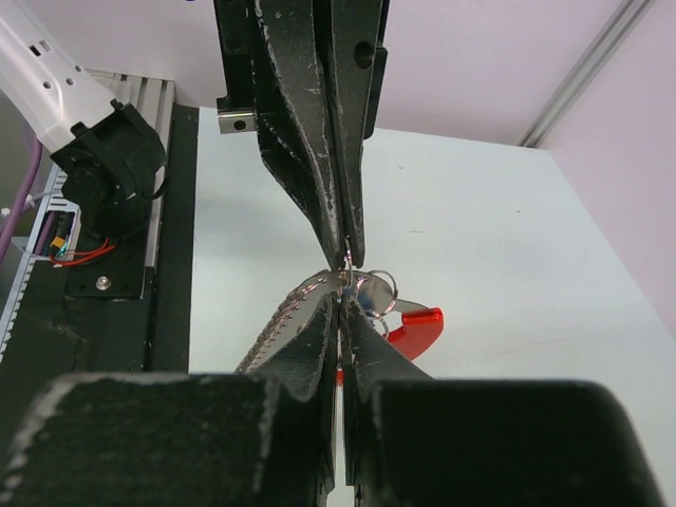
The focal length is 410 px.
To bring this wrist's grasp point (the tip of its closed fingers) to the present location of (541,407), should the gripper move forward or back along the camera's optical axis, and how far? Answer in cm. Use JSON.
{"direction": "back", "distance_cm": 11.7}

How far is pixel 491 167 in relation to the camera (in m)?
0.784

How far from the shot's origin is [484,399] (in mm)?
33

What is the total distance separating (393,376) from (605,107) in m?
0.876

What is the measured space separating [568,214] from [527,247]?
158mm

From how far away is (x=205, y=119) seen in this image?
651 mm

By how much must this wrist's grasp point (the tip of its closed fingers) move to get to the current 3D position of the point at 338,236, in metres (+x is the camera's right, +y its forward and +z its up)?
(-0.001, 0.021, 0.025)

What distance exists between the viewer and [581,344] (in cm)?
58.0

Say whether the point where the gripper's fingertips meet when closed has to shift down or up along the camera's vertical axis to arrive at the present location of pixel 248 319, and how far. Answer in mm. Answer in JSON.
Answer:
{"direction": "down", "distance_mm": 54}

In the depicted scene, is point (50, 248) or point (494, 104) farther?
point (494, 104)

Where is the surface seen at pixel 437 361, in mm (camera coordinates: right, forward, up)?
(115, 500, -128)

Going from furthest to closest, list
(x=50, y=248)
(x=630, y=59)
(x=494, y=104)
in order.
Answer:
(x=494, y=104), (x=630, y=59), (x=50, y=248)

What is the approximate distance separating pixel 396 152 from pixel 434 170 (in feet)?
0.244

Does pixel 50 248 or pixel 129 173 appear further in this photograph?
pixel 50 248

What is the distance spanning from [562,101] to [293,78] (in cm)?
84.9

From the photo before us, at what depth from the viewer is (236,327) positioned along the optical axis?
0.453m

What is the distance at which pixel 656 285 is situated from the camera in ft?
2.168

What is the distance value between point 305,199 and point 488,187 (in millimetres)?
635

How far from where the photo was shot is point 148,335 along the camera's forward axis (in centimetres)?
42.2

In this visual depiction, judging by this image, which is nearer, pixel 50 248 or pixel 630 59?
pixel 50 248

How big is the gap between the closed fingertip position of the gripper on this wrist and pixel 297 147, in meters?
0.075

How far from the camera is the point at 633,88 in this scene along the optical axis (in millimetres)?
704

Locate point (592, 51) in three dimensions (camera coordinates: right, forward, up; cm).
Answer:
(46.4, 76.0, 38.1)

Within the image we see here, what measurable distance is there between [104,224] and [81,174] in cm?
7.7

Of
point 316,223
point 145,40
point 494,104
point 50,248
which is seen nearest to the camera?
point 316,223

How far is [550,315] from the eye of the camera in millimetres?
599

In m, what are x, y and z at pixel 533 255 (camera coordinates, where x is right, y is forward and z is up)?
(0.311, 0.669, 0.002)
